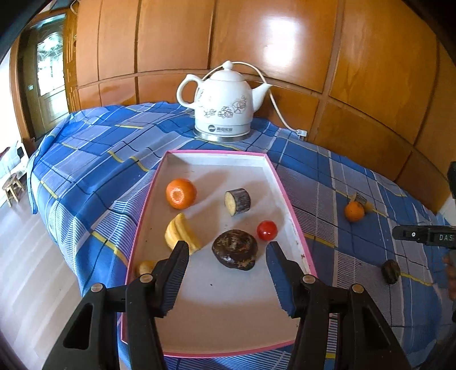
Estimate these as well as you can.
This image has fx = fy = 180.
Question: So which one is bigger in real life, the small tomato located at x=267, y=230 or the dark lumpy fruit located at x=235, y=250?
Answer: The dark lumpy fruit.

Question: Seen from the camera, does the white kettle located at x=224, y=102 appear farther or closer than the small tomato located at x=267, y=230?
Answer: Farther.

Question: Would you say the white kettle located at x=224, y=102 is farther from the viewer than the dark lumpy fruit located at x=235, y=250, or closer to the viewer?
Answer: Farther.

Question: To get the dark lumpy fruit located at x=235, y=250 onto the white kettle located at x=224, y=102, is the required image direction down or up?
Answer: Up.

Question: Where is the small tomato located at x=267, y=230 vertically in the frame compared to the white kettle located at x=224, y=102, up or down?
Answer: Down.

